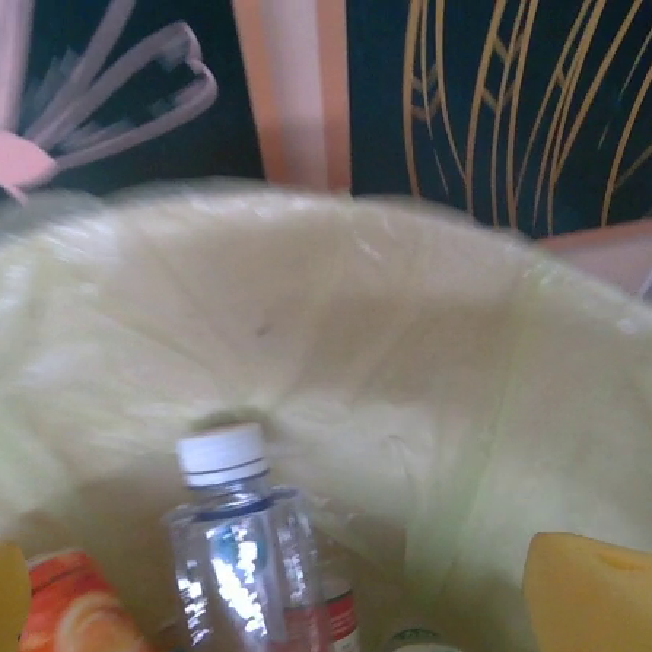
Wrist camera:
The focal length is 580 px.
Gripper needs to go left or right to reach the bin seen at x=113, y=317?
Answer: From what I can see, left.
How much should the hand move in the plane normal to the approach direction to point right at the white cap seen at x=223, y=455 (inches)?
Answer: Move the gripper 0.6 inches left and 2.1 inches down.
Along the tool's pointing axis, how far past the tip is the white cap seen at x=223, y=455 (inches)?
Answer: 4.1 inches along the approach axis.
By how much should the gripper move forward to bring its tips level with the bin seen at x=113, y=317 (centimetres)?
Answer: Roughly 8.8 centimetres.
